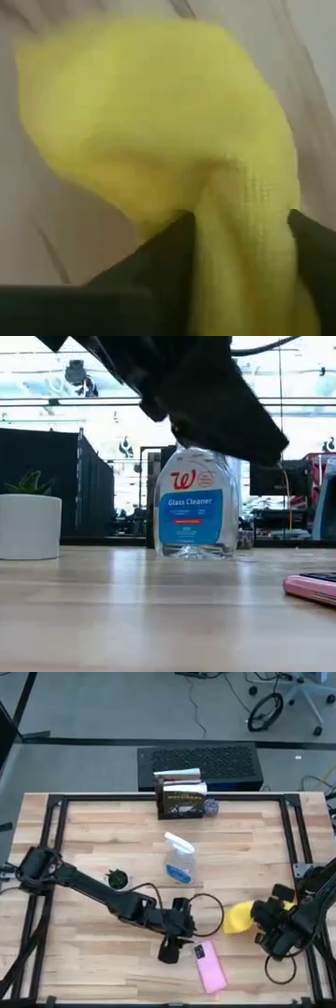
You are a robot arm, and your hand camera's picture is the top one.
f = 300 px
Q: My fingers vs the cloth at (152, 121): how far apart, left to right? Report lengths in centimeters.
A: Left: 3.2 cm.
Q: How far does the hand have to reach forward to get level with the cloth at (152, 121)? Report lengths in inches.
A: Around 0.5 in.
